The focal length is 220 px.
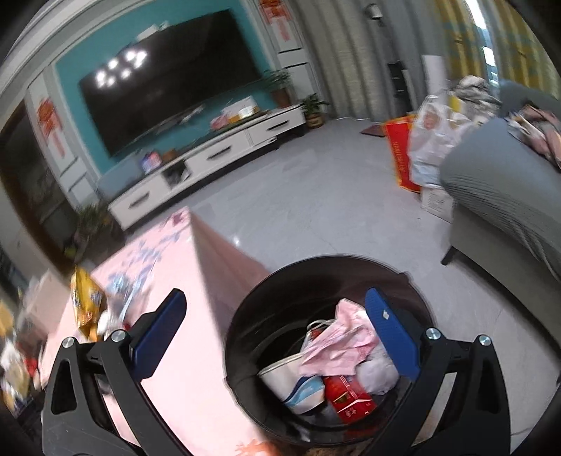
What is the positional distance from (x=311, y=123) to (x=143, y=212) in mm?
1940

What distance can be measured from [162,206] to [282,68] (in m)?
1.90

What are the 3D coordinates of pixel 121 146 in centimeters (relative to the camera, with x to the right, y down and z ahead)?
(-148.1, -77.4, 153.8)

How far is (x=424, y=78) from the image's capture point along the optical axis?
3.464 feet

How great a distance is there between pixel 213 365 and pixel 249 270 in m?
0.51

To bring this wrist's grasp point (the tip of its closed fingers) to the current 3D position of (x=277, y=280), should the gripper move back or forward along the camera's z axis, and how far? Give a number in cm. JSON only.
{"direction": "forward", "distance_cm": 13.9}

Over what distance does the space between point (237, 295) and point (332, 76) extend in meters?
2.49

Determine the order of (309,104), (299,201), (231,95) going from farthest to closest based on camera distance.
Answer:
(309,104)
(231,95)
(299,201)

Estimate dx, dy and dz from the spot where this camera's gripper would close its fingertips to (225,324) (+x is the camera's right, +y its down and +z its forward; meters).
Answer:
(-0.073, 0.096, 0.139)

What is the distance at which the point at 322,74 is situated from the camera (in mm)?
2033

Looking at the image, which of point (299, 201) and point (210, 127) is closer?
point (299, 201)

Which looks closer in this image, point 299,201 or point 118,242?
point 299,201

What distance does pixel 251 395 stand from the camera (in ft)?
0.62

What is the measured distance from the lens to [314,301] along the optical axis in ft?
1.01

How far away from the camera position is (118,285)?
1.107 feet

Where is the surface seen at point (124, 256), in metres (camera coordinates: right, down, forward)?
(-0.428, 0.081, 0.485)

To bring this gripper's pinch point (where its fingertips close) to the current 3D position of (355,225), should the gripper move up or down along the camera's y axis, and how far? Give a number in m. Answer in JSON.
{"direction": "up", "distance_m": 0.049}

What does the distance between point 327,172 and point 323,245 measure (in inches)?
25.42

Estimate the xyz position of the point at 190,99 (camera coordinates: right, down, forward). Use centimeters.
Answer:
(-82.6, -121.3, 165.7)

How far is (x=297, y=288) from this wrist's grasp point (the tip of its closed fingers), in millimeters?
165

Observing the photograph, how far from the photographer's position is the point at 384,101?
1.62 metres

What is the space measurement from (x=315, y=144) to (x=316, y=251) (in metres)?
1.27

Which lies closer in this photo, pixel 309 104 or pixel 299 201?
pixel 299 201

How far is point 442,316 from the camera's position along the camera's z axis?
46.6 centimetres

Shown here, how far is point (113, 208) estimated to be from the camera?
152.8 centimetres

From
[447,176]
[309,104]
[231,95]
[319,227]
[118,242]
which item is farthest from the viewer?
[309,104]

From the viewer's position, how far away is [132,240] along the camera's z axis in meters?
1.60
